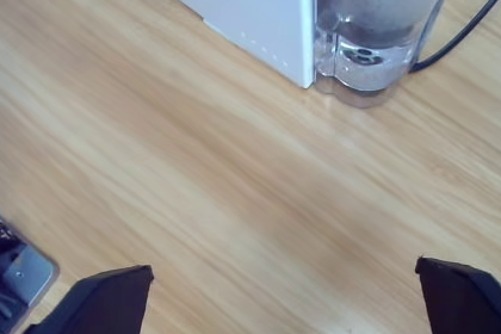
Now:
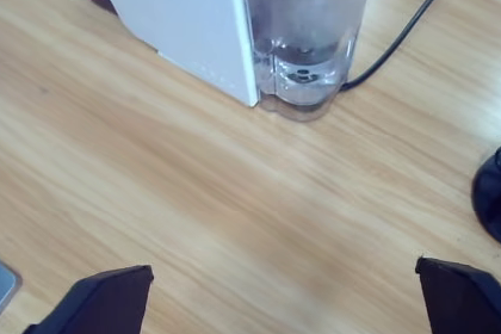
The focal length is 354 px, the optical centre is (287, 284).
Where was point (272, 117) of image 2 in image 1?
[327, 101]
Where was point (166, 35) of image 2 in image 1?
[213, 2]
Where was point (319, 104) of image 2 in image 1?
[381, 90]
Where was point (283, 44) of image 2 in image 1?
[350, 20]
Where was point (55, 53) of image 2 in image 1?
[91, 17]
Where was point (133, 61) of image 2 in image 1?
[174, 29]
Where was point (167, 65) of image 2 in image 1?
[212, 34]
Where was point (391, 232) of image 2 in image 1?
[452, 242]
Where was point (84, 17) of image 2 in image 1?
out of view
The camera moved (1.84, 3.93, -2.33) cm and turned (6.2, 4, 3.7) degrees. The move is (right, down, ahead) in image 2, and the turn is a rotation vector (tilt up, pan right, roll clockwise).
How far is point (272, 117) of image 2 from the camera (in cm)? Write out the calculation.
Match in image 1: (327, 101)
Lens distortion: small
Corrected for the turn = (327, 101) rotated by (-6.2, -4, -3.7) degrees = (291, 146)
Parallax in y = 146 - 117 = 29 px
Pixels from centre = 146 - 284 = -138 px
Depth = (focal length · move down - pixels from centre · move ahead) / parallax = (354 · 3.93 - (-138) · (-2.33)) / 29 = (1391.22 - 321.54) / 29 = 1069.68 / 29 = 36.9 cm
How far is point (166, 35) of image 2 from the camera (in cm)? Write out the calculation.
Match in image 1: (213, 2)
Lens distortion: small
Corrected for the turn = (213, 2) rotated by (-6.2, -4, -3.7) degrees = (177, 61)
Parallax in y = 61 - 35 = 26 px
Pixels from centre = 61 - 284 = -223 px
Depth = (focal length · move down - pixels from centre · move ahead) / parallax = (354 · 3.93 - (-223) · (-2.33)) / 26 = (1391.22 - 519.59) / 26 = 871.63 / 26 = 33.5 cm
